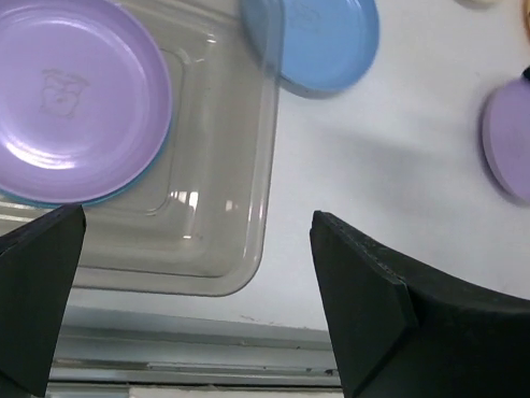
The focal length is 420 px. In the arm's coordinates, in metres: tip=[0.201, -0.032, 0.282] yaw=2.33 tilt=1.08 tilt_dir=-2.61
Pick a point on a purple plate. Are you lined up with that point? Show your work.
Purple plate: at (53, 90)
Spot straight below the gripper: (91, 226)
Error right in the image ≈ -0.043 m
Error up in the image ≈ 0.118 m
Image right, in the arm's axes = (cos(yaw), sin(yaw)) = (cos(2.33), sin(2.33)) = (-0.688, 0.725)
Image up, in the arm's axes = (-sin(yaw), cos(yaw)) = (-0.725, -0.688)
Move = error right × image right + error up × image up = -0.043 × (-0.688, 0.725) + 0.118 × (-0.725, -0.688) = (-0.056, -0.112) m
Goal = tip + move = (0.201, -0.032) + (-0.056, -0.112) = (0.145, -0.144) m
Distance to move = √((-0.056)² + (-0.112)²) = 0.125 m
Lined up (within 0.02 m)? 0.125 ≥ 0.02, so no
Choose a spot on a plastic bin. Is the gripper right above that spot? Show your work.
Plastic bin: at (228, 241)
Spot straight below the gripper: (91, 226)
Error right in the image ≈ 0.121 m
Error up in the image ≈ -0.013 m
Image right, in the arm's axes = (cos(yaw), sin(yaw)) = (cos(2.33), sin(2.33)) = (-0.688, 0.725)
Image up, in the arm's axes = (-sin(yaw), cos(yaw)) = (-0.725, -0.688)
Move = error right × image right + error up × image up = 0.121 × (-0.688, 0.725) + (-0.013) × (-0.725, -0.688) = (-0.074, 0.097) m
Goal = tip + move = (0.201, -0.032) + (-0.074, 0.097) = (0.127, 0.065) m
Distance to move = √((-0.074)² + 0.097²) = 0.122 m
Lined up (within 0.02 m)? 0.122 ≥ 0.02, so no
